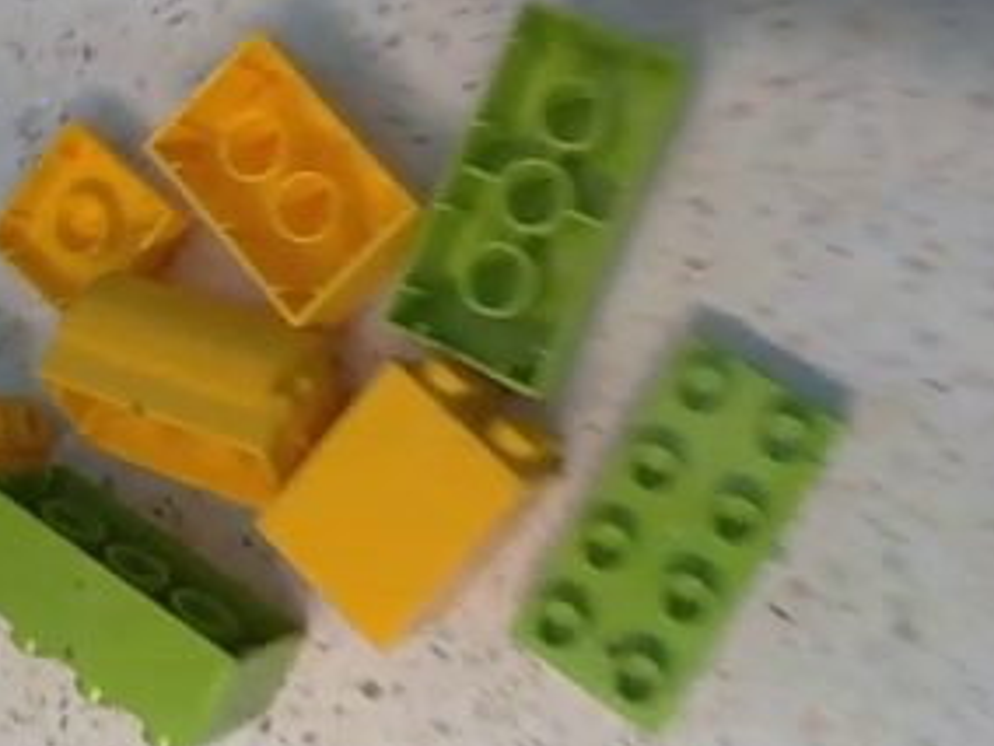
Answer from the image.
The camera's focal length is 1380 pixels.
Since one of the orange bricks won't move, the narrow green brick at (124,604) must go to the right in the image to meet it.
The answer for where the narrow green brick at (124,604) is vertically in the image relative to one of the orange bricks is down.
